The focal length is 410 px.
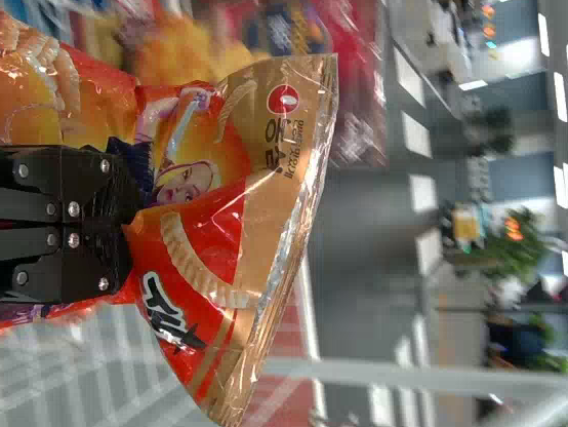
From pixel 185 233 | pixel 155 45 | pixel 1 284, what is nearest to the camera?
pixel 1 284

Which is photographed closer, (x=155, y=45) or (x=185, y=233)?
(x=185, y=233)

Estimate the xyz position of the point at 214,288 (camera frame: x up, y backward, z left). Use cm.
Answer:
(-2.8, -15.1, 2.6)

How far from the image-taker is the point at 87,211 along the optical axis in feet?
0.468

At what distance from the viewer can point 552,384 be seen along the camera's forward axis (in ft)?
0.956

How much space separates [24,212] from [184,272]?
5.7 cm

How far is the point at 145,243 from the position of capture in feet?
0.506

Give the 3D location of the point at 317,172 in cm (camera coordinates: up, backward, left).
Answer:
(1.7, -16.7, -1.4)

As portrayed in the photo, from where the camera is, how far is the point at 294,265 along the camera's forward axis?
17.4 cm

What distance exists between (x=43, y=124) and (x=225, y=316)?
111 mm

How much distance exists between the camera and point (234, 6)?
12.33 inches

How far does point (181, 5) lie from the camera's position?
318 millimetres

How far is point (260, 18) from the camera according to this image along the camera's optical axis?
312 mm

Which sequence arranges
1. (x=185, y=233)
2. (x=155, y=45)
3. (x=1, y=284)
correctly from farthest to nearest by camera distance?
(x=155, y=45)
(x=185, y=233)
(x=1, y=284)

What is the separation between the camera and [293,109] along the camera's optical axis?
6.42 inches

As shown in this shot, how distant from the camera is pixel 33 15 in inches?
13.78

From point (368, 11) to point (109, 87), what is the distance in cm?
23.2

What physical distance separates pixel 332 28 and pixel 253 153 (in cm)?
20.1

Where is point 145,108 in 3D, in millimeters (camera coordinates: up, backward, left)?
(51, -194, 67)

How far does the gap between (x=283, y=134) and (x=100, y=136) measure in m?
0.088

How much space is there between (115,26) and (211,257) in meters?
0.266

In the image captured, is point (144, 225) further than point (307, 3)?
No
